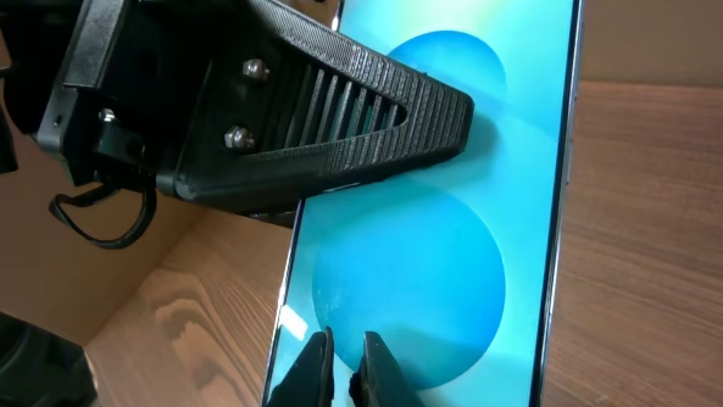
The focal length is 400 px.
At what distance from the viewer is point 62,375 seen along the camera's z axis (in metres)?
1.589

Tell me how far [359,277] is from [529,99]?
0.202 feet

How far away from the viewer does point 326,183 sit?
0.105 meters

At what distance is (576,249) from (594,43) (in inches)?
10.98

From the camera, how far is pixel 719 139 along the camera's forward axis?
1.402ft

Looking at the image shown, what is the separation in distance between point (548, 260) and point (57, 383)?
83.42 inches

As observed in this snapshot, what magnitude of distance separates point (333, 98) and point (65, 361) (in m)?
2.027

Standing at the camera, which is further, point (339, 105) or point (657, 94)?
point (657, 94)

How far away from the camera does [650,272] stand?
381mm

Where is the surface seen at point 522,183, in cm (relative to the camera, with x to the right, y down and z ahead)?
(3.7, -0.5, 9.2)

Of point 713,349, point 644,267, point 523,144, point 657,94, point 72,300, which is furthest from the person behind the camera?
point 72,300

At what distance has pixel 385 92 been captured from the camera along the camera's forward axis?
98 mm

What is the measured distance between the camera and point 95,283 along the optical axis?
2.417 ft

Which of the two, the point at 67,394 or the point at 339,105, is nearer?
the point at 339,105

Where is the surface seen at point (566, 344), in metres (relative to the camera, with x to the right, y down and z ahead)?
(0.192, 0.132, 0.375)

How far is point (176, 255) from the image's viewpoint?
0.784 meters

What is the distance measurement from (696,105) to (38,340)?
2.012 m

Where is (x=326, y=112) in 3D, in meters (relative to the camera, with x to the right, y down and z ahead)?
(-0.010, -0.024, 0.106)

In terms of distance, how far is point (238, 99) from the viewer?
0.108 meters

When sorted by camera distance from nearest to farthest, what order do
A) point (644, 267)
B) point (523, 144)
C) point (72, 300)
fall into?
point (523, 144) → point (644, 267) → point (72, 300)

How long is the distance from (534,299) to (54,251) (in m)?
0.835

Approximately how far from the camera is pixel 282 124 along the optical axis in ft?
0.359

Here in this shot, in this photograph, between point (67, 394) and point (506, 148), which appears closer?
point (506, 148)
